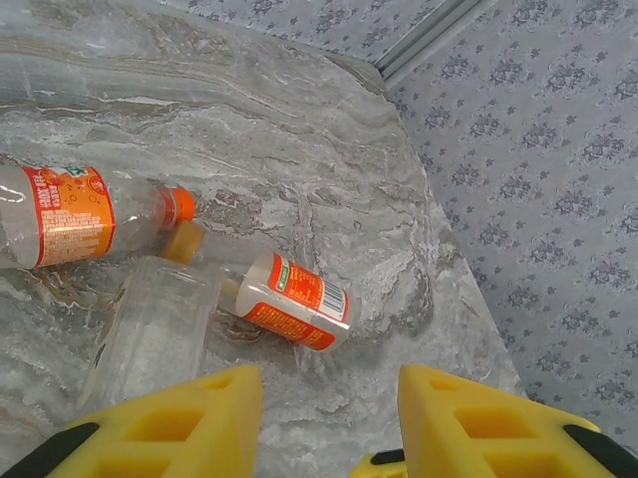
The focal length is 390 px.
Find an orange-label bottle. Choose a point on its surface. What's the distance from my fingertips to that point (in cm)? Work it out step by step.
Where the fingertips would meet: at (329, 386), depth ≈ 9.3 cm
Orange-label bottle: at (74, 206), depth ≈ 22.4 cm
Ahead = object depth − fingertip depth = 22.4 − 9.3 = 13.1 cm
Right of the fingertips ≈ -14.5 cm
Down from the fingertips ≈ -5.4 cm
Distance = √(ahead² + right² + down²) = √(13.1² + (-14.5)² + (-5.4)²) = 20.3 cm
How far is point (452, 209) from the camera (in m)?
0.712
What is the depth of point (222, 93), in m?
0.412
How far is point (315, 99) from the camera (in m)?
0.521
